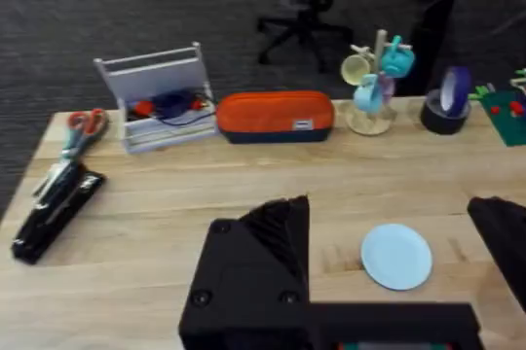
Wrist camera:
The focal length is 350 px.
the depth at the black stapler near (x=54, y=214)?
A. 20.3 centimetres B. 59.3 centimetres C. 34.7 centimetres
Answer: B.
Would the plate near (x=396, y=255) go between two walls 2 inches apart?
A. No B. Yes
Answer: A.
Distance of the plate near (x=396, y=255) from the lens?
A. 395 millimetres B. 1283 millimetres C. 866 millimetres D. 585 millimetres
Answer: D.
